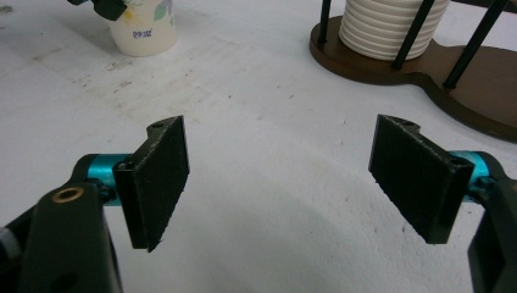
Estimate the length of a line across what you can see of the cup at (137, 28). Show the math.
Real span ≈ 5.1 cm
Endpoints: (110, 28), (174, 28)
Apparent span = 174 - 110 = 64 px
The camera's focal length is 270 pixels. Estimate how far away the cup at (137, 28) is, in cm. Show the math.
Depth = focal length · real span / apparent span = 270 · 5.1 / 64 = 21.5 cm
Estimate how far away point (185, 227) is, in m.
0.126
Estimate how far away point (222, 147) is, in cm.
16.0
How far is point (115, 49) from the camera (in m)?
0.238
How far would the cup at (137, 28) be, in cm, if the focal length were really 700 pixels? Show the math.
Depth = focal length · real span / apparent span = 700 · 5.1 / 64 = 55.8 cm
